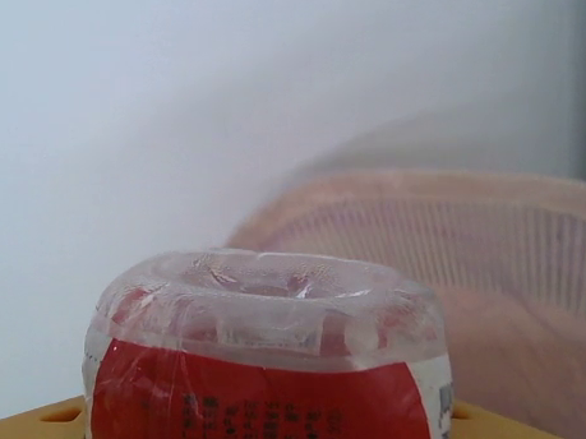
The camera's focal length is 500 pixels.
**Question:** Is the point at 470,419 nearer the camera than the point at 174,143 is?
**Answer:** yes

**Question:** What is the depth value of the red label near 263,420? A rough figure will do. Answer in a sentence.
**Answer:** In this image, the depth of the red label near 263,420 is roughly 6 cm.

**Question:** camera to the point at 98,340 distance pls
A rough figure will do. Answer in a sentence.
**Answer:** The point at 98,340 has a depth from the camera of 7 cm.

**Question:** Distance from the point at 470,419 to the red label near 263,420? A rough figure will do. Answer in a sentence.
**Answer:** The estimated distance from the point at 470,419 to the red label near 263,420 is 4 cm.

